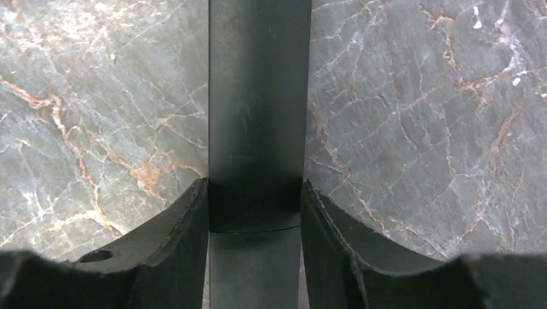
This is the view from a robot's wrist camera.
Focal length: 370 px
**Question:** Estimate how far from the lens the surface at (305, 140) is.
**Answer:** 14.5cm

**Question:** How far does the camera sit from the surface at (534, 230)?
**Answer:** 18.1cm

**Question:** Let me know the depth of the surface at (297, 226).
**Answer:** 14.9cm

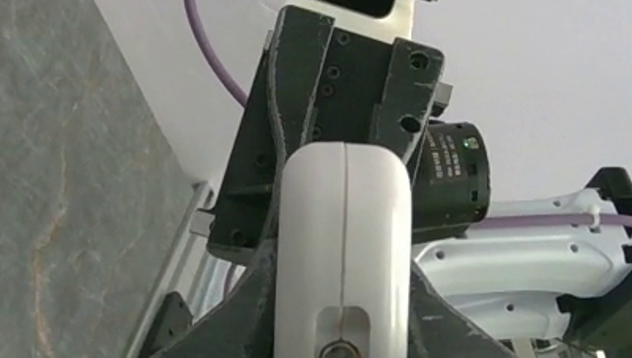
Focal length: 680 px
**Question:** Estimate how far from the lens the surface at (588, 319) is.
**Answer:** 49.0cm

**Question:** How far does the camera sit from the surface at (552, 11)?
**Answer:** 71.6cm

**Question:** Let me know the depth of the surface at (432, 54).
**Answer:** 26.8cm

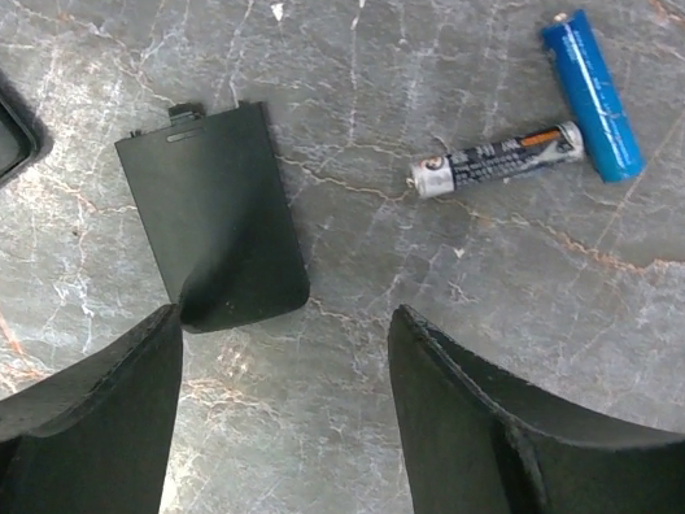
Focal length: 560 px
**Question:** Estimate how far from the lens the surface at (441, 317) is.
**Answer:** 16.4cm

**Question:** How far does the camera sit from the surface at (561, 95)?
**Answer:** 14.6cm

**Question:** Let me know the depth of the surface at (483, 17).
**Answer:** 13.9cm

